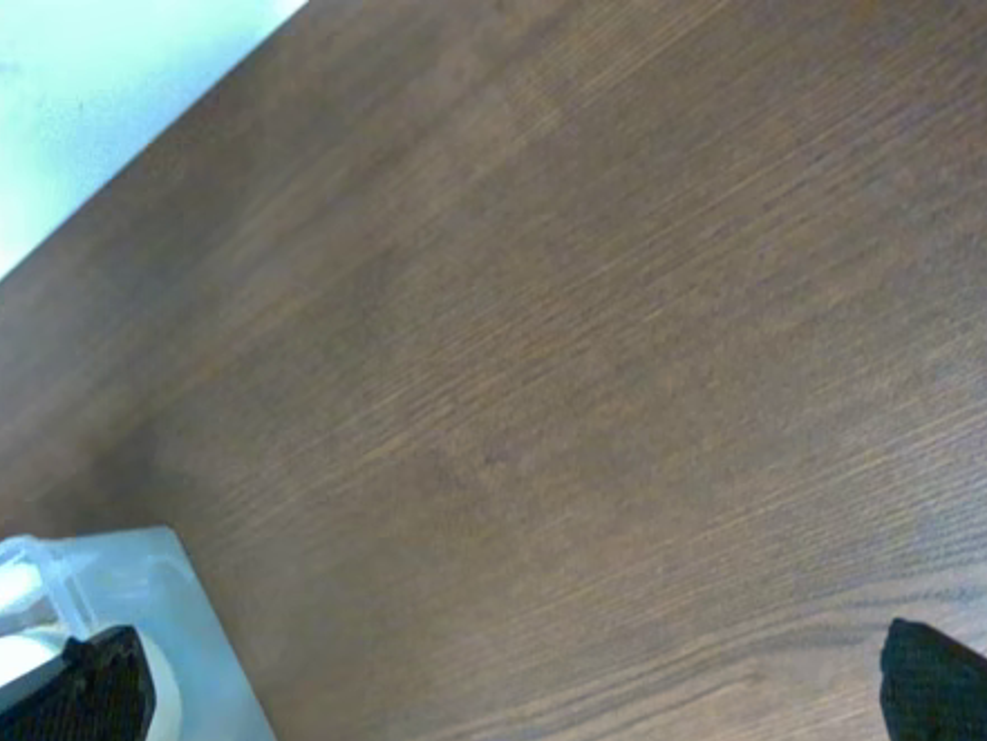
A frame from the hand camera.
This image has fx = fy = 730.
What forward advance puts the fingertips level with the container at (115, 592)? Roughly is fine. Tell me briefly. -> It's 23 cm.
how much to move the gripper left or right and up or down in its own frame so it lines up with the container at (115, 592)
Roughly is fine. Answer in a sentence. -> It's 20 cm to the left and 18 cm down in the gripper's frame.
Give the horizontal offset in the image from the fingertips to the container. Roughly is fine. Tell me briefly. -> Around 20 cm to the left.
